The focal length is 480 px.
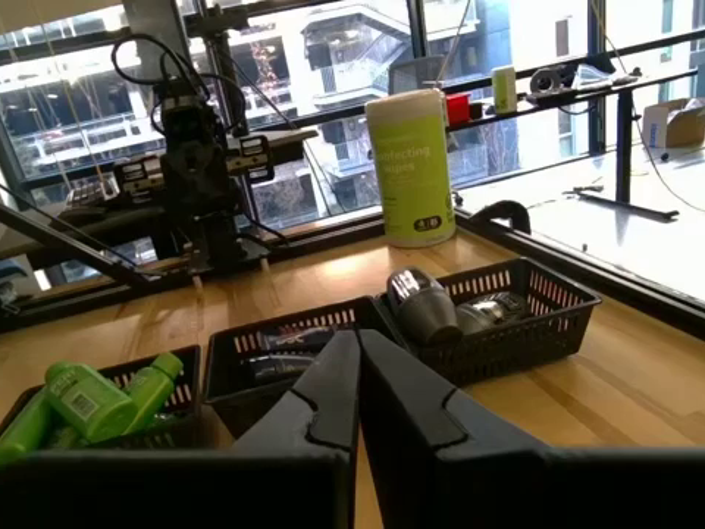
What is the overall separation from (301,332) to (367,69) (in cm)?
351.9

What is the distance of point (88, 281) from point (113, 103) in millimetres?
2946

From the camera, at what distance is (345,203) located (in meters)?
3.650

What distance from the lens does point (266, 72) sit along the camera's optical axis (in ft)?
11.235

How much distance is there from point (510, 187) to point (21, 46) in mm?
3580

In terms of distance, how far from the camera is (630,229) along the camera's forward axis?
2746mm

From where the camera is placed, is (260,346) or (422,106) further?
(422,106)

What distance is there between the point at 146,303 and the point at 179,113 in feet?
0.936

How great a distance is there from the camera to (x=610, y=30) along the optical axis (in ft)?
12.866

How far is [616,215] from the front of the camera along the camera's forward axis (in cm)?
299.7

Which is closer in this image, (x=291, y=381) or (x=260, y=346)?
(x=291, y=381)

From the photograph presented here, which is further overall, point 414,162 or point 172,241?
point 172,241

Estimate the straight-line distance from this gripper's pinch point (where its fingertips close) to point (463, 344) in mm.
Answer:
261

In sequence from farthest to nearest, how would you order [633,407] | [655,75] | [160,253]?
[655,75] > [160,253] > [633,407]

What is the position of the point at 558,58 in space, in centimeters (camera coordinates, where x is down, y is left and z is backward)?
(-161.2, -160.2, -383.0)

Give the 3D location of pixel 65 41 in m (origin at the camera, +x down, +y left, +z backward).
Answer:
(-1.478, 1.906, -3.011)

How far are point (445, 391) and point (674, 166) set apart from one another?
4.356m

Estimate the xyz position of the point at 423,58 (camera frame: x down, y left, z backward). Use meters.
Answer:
(-1.521, -0.518, -3.555)

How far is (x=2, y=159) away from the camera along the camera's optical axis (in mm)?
3047

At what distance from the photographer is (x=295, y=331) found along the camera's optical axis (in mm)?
418

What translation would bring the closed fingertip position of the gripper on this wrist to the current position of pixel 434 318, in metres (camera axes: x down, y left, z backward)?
(0.021, -0.056, -0.246)

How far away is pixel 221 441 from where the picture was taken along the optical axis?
0.366 m

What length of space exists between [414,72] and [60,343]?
10.733 feet

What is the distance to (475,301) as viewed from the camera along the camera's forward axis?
0.438 metres

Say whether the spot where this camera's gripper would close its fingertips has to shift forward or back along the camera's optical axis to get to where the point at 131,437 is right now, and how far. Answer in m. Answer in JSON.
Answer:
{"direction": "forward", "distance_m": 0.195}

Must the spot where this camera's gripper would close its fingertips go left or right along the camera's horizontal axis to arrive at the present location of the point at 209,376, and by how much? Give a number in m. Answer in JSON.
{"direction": "left", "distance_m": 0.115}

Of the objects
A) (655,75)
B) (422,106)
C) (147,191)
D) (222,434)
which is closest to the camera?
(222,434)
